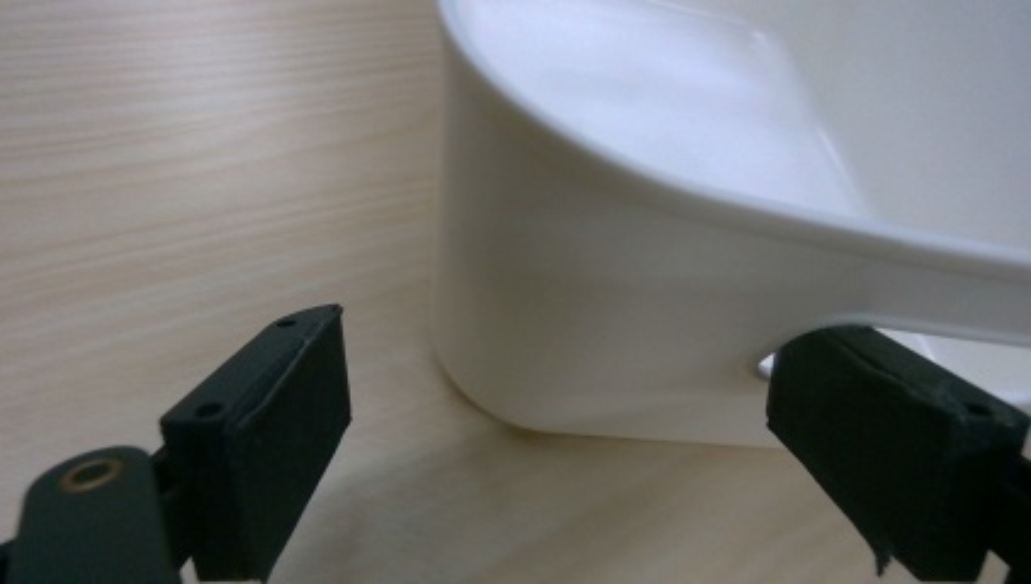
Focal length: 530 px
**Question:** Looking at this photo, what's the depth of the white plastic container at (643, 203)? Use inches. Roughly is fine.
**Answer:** 3 in

